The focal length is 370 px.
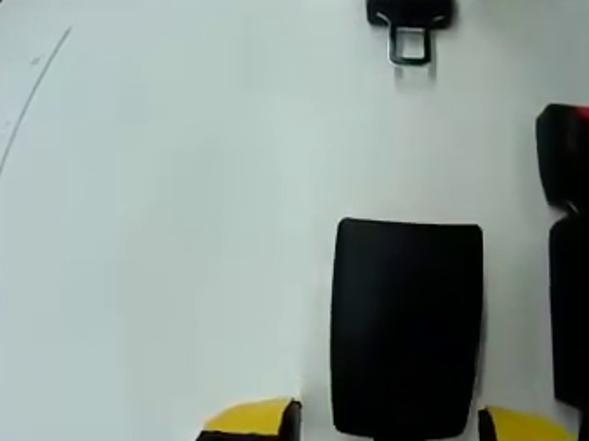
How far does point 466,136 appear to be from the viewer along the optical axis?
0.154 metres

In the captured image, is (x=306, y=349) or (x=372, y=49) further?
(x=372, y=49)

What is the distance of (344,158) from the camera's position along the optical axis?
0.164 meters

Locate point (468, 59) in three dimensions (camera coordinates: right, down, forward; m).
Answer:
(0.088, -0.088, 0.167)

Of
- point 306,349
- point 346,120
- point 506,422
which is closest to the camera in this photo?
point 506,422

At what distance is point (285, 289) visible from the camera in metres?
0.152

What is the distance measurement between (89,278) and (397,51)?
208mm

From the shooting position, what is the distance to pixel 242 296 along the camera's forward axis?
0.156m

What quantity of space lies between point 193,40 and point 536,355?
10.36 inches

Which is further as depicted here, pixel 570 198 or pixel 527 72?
pixel 527 72

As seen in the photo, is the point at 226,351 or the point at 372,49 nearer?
the point at 226,351

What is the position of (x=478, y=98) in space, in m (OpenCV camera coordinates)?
(0.089, -0.063, 0.159)

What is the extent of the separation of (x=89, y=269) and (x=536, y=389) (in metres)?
0.227

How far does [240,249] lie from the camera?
0.534 ft

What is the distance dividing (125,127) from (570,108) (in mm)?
240

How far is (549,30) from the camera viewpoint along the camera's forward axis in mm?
163

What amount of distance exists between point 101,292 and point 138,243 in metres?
0.035

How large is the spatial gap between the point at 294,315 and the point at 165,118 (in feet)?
0.443

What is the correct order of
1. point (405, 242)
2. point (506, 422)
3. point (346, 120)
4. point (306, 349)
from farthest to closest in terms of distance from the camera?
1. point (346, 120)
2. point (306, 349)
3. point (405, 242)
4. point (506, 422)

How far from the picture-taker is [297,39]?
19.8cm

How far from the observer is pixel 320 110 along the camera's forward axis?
0.176 metres

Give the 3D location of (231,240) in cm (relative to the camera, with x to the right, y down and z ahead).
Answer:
(-2.9, 0.9, 16.5)

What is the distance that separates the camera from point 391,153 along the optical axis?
0.160 metres
